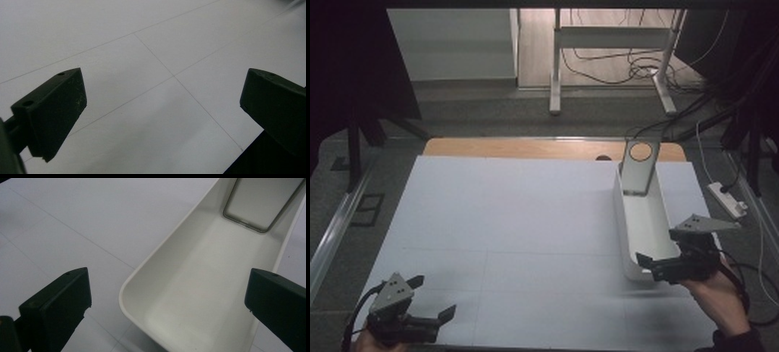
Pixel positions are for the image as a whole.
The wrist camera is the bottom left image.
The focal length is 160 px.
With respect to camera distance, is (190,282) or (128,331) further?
(190,282)

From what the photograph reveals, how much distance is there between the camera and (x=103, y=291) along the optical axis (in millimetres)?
235

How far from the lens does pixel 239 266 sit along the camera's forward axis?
232 mm

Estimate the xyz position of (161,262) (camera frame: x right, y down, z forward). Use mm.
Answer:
(10, -2, 169)

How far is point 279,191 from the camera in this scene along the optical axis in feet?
0.723

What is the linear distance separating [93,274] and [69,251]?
7.7 cm

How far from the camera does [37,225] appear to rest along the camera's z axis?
33.1cm

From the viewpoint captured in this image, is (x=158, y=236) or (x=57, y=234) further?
(x=57, y=234)

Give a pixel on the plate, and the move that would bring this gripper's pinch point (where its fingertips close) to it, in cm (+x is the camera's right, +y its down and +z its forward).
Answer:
(256, 203), offset (15.4, -10.4, 13.4)

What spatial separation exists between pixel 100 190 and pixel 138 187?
0.308ft

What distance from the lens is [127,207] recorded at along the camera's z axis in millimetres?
335

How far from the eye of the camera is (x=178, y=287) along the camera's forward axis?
0.223m

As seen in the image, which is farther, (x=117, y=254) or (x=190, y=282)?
(x=117, y=254)

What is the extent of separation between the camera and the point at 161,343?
10.3 centimetres

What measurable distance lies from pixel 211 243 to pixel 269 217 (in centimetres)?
9.6

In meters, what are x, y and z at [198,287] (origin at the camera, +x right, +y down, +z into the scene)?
(0.065, 0.031, 0.221)

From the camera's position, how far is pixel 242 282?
22.0 cm

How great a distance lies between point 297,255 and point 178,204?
8.55 inches
